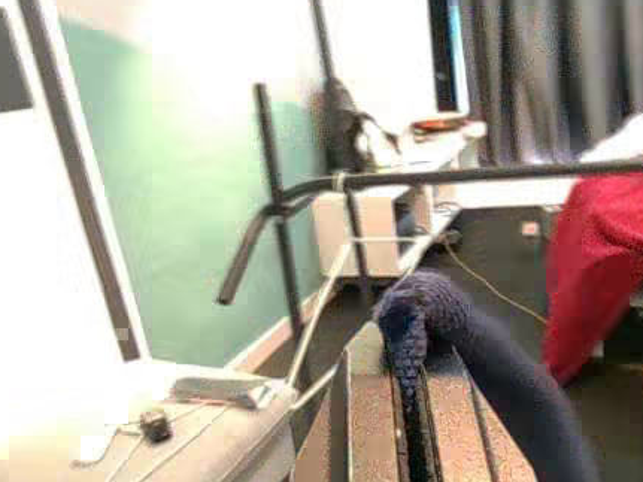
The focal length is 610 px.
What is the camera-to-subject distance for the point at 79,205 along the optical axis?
1.346 metres

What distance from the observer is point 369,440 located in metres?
0.074

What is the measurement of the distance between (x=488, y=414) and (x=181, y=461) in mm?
1027

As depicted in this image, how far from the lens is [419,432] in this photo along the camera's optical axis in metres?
0.077

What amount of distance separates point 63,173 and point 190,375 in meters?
0.508

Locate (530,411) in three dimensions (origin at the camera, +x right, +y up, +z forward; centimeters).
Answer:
(3.5, -2.9, 9.9)

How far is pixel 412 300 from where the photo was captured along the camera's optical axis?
9.1cm

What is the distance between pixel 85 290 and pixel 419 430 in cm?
134.7

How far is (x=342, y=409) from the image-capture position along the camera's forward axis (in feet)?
0.265

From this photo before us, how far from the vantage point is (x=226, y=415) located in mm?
1121

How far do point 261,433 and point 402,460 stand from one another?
1.068 m

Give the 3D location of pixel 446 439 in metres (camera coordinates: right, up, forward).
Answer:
(0.016, -0.025, 0.074)

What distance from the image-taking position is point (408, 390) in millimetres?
82

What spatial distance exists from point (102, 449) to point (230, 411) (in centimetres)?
23.2

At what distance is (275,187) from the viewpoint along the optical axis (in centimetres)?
79.1

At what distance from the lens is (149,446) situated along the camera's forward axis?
3.460ft

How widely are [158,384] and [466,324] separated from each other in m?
1.279

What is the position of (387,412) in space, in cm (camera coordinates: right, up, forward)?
(0.9, -2.3, 7.8)
